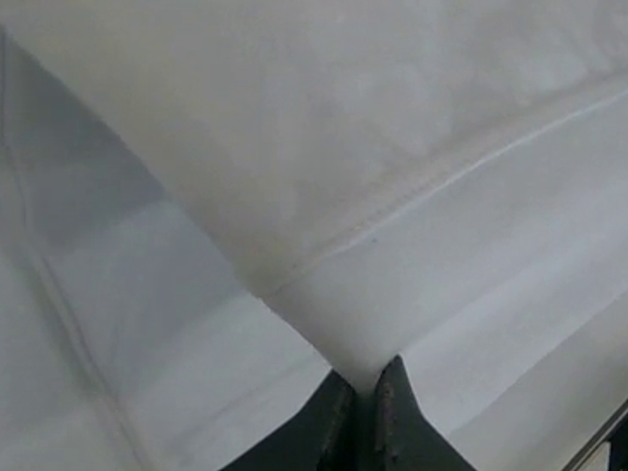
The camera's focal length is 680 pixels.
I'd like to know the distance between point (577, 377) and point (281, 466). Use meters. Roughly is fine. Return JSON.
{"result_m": 0.42}
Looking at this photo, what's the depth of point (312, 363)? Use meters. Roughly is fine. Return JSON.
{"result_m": 0.28}
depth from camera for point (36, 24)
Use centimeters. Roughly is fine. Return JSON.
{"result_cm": 18}
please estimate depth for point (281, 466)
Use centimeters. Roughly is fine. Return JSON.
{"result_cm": 9}
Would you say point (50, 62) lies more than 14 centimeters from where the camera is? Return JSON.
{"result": true}
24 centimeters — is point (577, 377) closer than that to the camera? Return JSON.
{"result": false}
